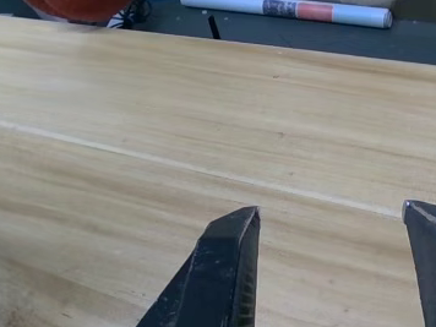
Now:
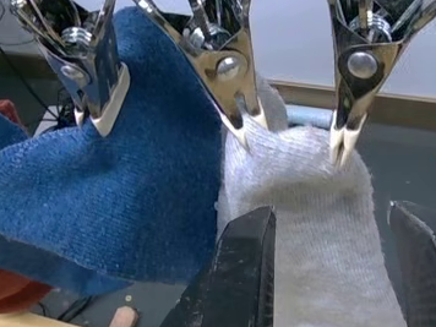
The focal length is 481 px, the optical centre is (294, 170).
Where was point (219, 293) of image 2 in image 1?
on the gripper
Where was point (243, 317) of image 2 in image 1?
on the gripper
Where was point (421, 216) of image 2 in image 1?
on the gripper
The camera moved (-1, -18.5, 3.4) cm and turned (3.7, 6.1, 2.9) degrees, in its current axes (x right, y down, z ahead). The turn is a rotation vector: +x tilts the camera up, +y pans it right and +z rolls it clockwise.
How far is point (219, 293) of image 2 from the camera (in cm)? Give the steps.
Same point in image 1: it moves with the camera, so can't triangulate
Estimated depth ~ 6.8 cm
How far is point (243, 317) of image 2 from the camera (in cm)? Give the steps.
Same point in image 1: it moves with the camera, so can't triangulate
Estimated depth ~ 6.5 cm
